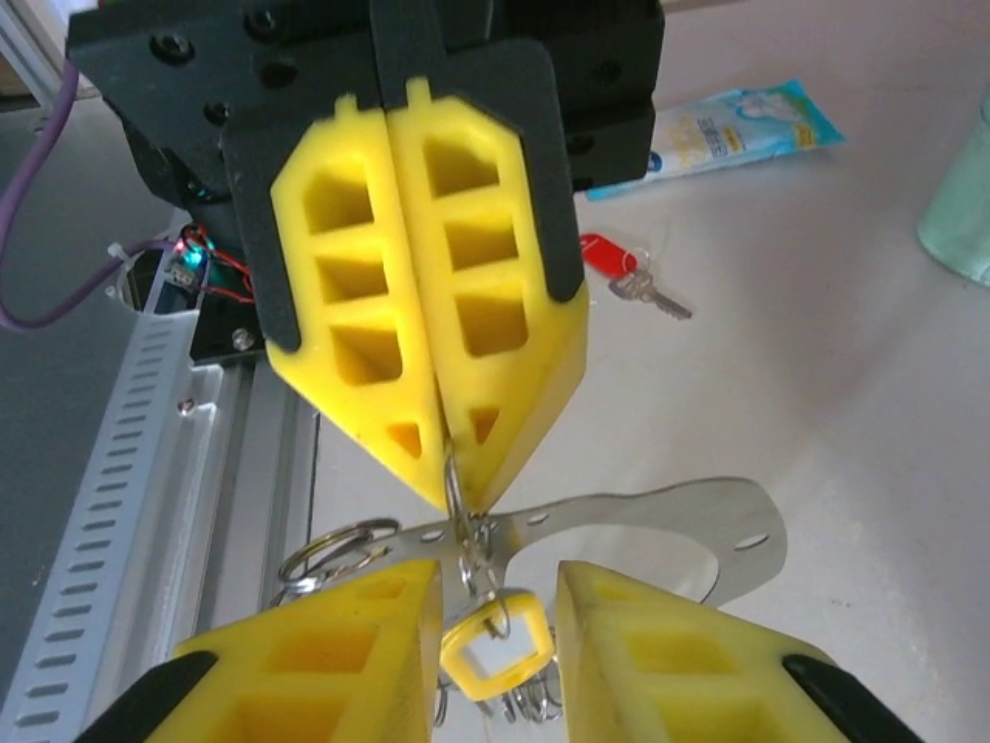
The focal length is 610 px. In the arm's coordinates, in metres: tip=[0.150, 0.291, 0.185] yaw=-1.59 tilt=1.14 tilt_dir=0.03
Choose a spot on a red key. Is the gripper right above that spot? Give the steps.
Red key: pixel (611, 256)
Where the gripper would land: (541, 741)
Gap right in the image ~ 0.055 m
Gap up in the image ~ 0.263 m
Image right, in the arm's axes = (cos(yaw), sin(yaw)) = (cos(-1.59), sin(-1.59)) = (-0.019, -1.000)
Image up, in the arm's axes = (-sin(yaw), cos(yaw)) = (1.000, -0.019)
Move = gap right * image right + gap up * image up = 0.055 * (-0.019, -1.000) + 0.263 * (1.000, -0.019) = (0.262, -0.060) m
Target = tip + move = (0.150, 0.291) + (0.262, -0.060) = (0.412, 0.231) m
Length of the move = sqrt(0.262**2 + (-0.060)**2) = 0.269 m
Lined up (within 0.02 m)? 0.269 >= 0.02, so no
